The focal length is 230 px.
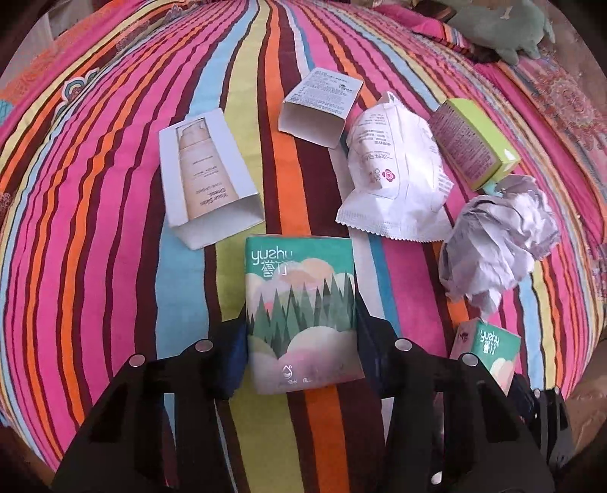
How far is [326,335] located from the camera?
92 mm

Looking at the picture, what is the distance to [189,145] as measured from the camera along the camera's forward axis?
4.48 inches

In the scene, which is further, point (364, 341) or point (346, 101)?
point (346, 101)

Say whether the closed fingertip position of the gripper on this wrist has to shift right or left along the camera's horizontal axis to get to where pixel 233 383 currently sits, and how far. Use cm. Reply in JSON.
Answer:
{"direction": "left", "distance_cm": 2.4}

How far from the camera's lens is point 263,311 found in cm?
9.3

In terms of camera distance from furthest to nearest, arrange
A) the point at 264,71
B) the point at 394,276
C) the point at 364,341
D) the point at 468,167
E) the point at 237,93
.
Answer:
the point at 264,71 → the point at 237,93 → the point at 468,167 → the point at 394,276 → the point at 364,341

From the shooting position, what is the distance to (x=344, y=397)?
100 mm

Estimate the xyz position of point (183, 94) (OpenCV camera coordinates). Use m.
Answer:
(-0.125, -0.158, 0.181)

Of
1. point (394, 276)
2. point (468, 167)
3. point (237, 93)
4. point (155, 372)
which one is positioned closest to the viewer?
point (155, 372)

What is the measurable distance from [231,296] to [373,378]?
79 millimetres

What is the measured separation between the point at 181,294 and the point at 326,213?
3.78 inches

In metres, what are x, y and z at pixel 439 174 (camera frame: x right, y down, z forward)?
(0.088, -0.047, 0.128)

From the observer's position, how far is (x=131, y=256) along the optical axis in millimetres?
116

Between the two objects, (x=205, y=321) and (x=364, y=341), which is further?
(x=205, y=321)

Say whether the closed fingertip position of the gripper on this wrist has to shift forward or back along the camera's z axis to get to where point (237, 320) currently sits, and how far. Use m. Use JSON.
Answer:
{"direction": "back", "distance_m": 0.037}

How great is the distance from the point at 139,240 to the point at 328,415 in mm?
148

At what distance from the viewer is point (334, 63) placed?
0.230 meters

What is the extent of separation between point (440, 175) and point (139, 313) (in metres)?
0.202

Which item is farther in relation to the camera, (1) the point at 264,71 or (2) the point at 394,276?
(1) the point at 264,71

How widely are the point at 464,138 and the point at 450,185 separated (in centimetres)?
6.9

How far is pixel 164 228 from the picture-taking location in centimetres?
12.5

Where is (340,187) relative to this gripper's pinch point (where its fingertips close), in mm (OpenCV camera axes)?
(25, -73, 19)

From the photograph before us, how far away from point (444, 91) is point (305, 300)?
0.381 metres

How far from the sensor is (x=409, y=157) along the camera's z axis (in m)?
0.122

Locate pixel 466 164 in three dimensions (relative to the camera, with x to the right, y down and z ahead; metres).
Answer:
(0.146, -0.074, 0.162)

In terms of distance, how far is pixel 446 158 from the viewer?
178 mm

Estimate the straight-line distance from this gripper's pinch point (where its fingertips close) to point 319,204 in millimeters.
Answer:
63
